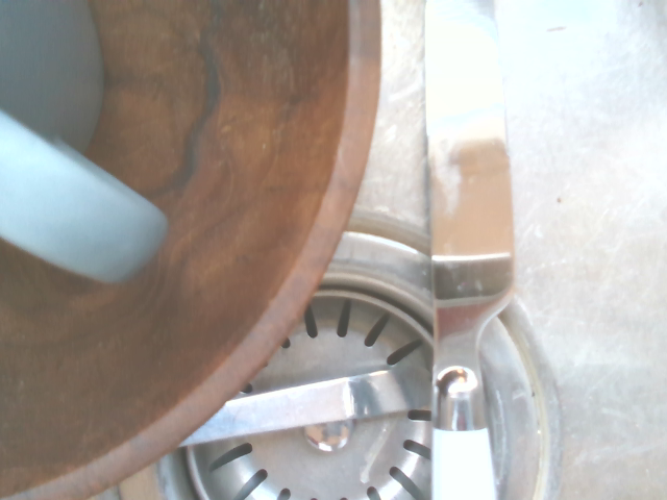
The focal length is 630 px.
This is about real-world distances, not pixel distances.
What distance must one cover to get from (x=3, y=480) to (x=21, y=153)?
2.70 inches

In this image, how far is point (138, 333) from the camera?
0.470 ft

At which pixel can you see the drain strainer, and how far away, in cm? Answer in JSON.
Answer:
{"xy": [335, 436], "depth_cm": 18.7}

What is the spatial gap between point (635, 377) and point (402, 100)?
0.310 ft

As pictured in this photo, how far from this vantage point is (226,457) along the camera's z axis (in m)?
0.186

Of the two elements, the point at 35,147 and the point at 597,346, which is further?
the point at 597,346

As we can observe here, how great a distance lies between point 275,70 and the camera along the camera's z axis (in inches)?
5.60

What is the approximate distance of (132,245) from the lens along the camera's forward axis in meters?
0.092

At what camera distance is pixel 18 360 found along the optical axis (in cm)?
14.4

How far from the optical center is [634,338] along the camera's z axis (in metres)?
0.167

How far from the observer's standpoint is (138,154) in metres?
0.153

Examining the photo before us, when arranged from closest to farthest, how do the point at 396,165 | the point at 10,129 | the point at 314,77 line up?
the point at 10,129
the point at 314,77
the point at 396,165

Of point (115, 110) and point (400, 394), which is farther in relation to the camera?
point (400, 394)

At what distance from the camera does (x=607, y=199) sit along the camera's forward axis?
16.6cm

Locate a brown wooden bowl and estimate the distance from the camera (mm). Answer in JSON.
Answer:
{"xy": [208, 229], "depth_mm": 148}

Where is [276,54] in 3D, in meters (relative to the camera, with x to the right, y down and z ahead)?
(-0.013, -0.042, 0.142)

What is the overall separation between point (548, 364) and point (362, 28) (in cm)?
10.3

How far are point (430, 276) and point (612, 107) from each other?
64mm

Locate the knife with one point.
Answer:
[469,261]

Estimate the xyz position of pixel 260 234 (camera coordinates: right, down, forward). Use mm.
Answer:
(-16, -2, 138)
